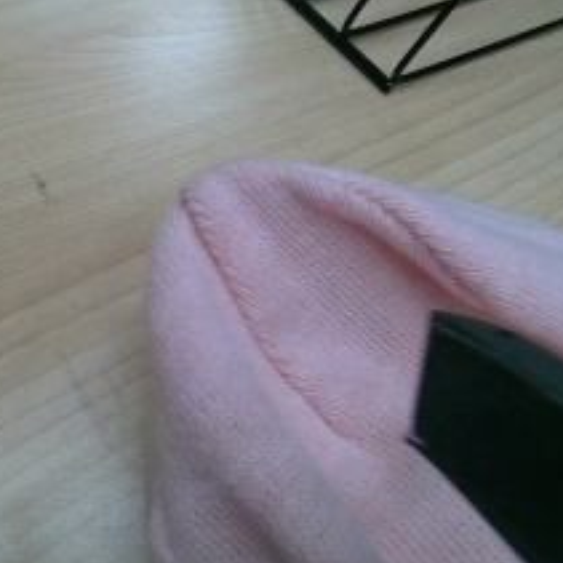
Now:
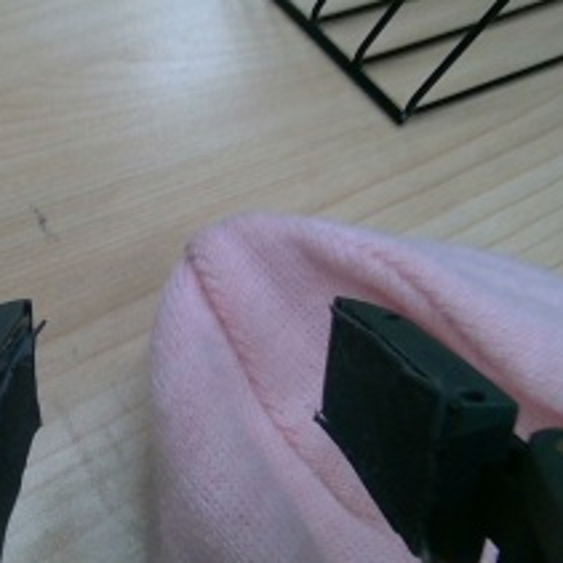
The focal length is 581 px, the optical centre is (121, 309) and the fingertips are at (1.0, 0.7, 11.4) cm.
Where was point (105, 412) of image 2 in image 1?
[105, 359]
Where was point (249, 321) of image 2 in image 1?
[241, 258]
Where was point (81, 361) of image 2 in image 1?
[81, 313]
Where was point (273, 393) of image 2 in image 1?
[265, 327]
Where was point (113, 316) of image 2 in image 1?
[112, 271]
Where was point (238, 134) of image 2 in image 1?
[230, 103]
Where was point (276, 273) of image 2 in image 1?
[266, 214]
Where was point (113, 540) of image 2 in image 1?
[114, 477]
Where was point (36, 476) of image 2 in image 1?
[35, 421]
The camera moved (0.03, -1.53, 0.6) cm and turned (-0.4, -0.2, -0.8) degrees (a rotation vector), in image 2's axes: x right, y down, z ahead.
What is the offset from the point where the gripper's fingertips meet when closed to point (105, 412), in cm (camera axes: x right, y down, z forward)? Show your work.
In image 1: (105, 359)
Lens distortion: small
Corrected for the turn = (105, 359) rotated by (0.4, 0.2, 0.8) degrees = (106, 355)
Parallax in y = 355 − 412 = -57 px
Pixels from centre = 355 − 309 = 46 px
Depth = (focal length × move down − pixels from centre × move ahead) ÷ parallax = (581 × (-1.53) − 46 × 0.6) ÷ (-57) = (-888.93 − 27.6) ÷ (-57) = -916.53 ÷ (-57) = 16.1 cm
Right of the camera = (x − centre x) × depth ÷ focal length = (105 − 121) × 16.1 ÷ 581 = -0.4 cm
Down from the camera = (y − centre y) × depth ÷ focal length = (412 − 309) × 16.1 ÷ 581 = 2.9 cm
Offset = (right, down, depth) − fingertips = (-0.4, 2.9, 16.1) − (1.0, 0.7, 11.4) = (-1.4, 2.2, 4.7) cm
Would closing now pinch that exact spot? no
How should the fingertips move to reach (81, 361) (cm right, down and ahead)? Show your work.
In image 1: (81, 313)
Lens distortion: small
Corrected for the turn = (81, 313) rotated by (0.4, 0.2, 0.8) degrees = (83, 308)
Parallax in y = 308 − 361 = -53 px
Pixels from centre = 308 − 309 = -1 px
Depth = (focal length × move down − pixels from centre × move ahead) ÷ parallax = (581 × (-1.53) − (-1) × 0.6) ÷ (-53) = (-888.93 − (-0.6)) ÷ (-53) = -888.33 ÷ (-53) = 16.8 cm
Right of the camera = (x − centre x) × depth ÷ focal length = (81 − 121) × 16.8 ÷ 581 = -1.2 cm
Down from the camera = (y − centre y) × depth ÷ focal length = (361 − 309) × 16.8 ÷ 581 = 1.5 cm
Offset = (right, down, depth) − fingertips = (-1.2, 1.5, 16.8) − (1.0, 0.7, 11.4) = (-2.2, 0.8, 5.4) cm
Would closing now pinch that exact spot? no
